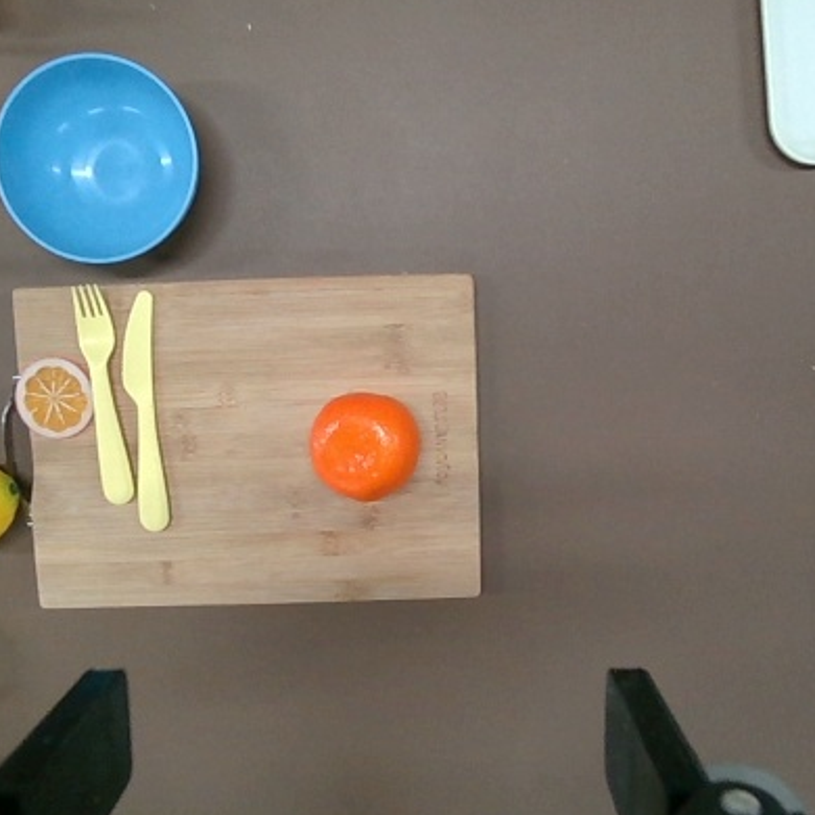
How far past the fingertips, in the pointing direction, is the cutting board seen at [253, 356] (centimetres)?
Roughly 42.0 centimetres ahead of the tips.
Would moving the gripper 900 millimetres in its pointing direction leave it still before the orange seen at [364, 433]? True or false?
False
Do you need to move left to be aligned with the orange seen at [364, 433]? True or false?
True
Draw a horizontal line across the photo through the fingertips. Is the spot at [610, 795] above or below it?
In the photo, the spot at [610, 795] is below the fingertips.
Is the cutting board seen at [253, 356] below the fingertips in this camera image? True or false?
False.
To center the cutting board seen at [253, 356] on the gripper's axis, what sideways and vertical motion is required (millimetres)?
Move 109 millimetres to the left and 43 millimetres up.
